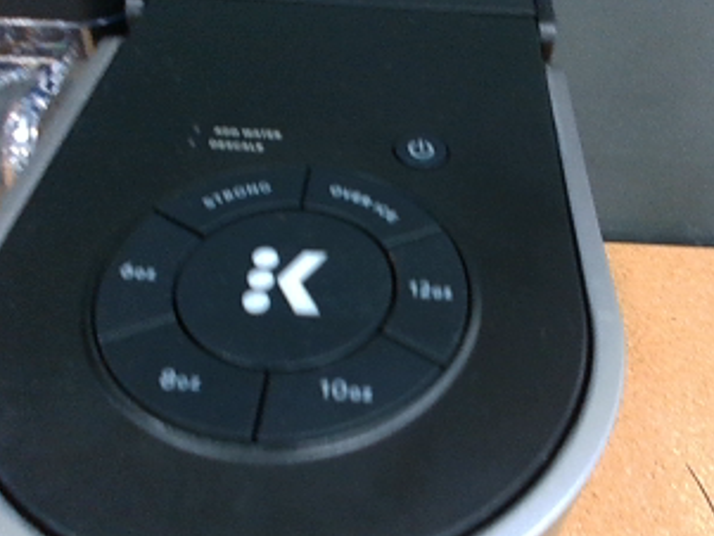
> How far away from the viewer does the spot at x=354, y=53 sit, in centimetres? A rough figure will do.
19 centimetres
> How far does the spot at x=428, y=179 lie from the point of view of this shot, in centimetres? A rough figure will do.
15 centimetres
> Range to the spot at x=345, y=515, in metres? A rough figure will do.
0.10 metres
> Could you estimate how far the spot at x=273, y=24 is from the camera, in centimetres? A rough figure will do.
20 centimetres
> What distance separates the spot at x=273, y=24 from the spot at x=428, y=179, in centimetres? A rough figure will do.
7 centimetres
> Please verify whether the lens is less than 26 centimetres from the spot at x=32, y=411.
yes
